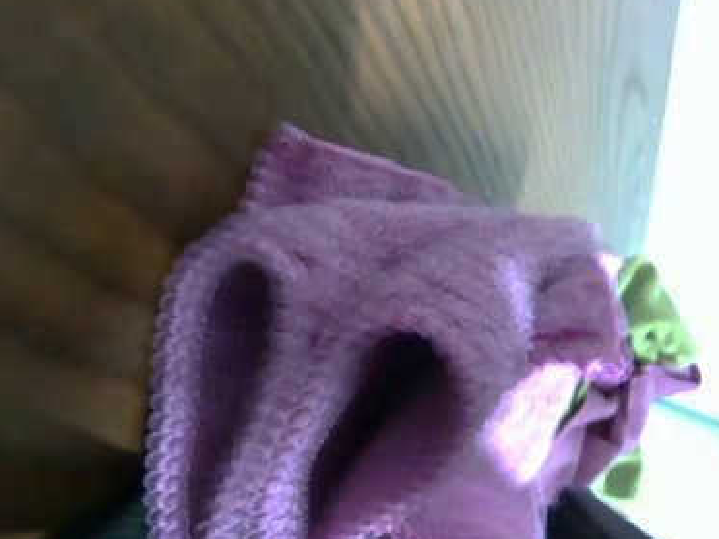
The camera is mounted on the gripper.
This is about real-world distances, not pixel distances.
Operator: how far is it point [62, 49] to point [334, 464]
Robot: 6.2 centimeters
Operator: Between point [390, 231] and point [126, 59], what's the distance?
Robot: 4.5 centimeters
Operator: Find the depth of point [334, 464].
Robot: 8.9 centimeters
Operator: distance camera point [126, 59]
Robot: 7.0 centimeters
